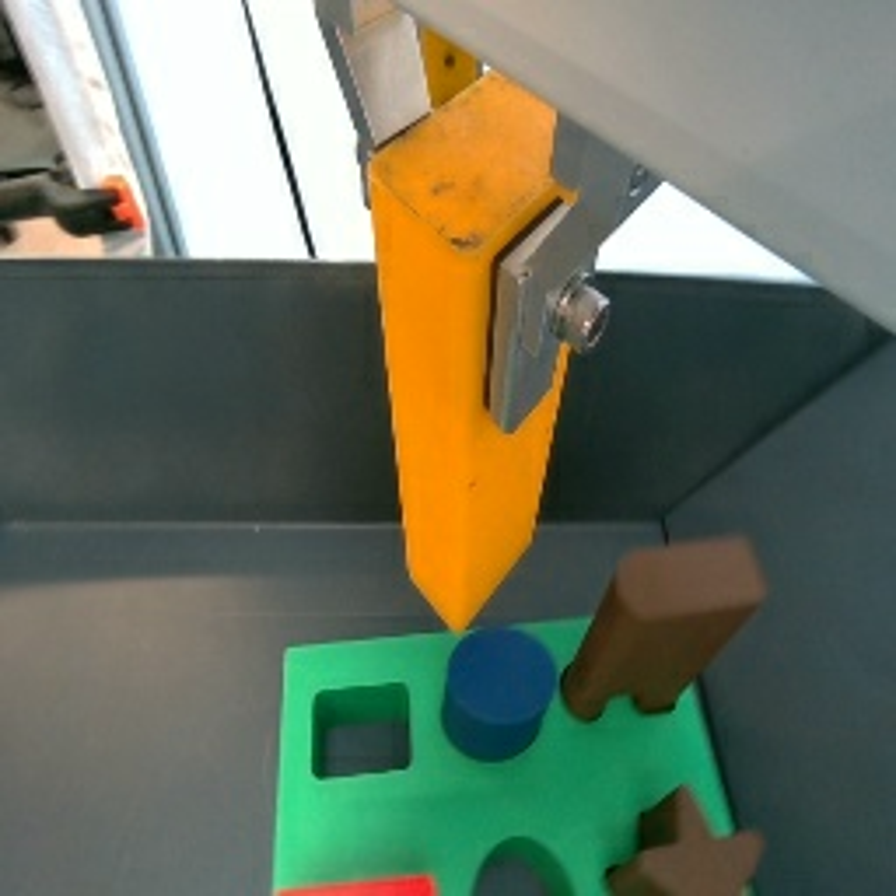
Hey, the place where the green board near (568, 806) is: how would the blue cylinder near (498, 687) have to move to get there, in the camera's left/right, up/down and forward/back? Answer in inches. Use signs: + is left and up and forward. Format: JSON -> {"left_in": -1.5, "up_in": -2.1, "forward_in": 0.9}
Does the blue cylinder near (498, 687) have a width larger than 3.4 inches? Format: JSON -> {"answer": false}
